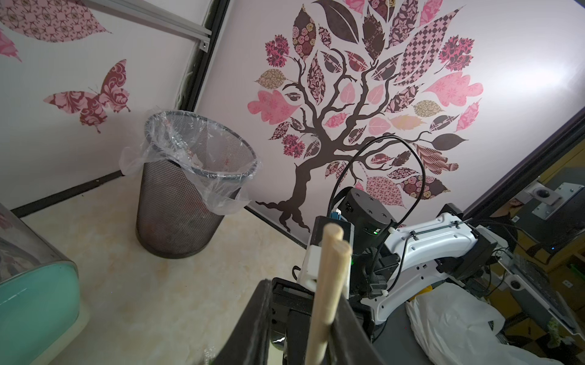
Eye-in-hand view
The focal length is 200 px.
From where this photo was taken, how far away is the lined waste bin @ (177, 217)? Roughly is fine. 43 centimeters
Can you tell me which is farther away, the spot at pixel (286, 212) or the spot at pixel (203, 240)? the spot at pixel (286, 212)
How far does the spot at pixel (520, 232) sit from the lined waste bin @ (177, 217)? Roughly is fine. 95 centimeters
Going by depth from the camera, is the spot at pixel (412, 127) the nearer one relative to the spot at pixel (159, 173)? nope
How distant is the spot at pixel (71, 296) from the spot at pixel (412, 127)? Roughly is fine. 83 centimeters
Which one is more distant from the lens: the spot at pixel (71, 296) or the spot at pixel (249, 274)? the spot at pixel (249, 274)
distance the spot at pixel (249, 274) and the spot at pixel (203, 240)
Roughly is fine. 16 centimeters
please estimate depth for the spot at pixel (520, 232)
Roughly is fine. 61 centimeters
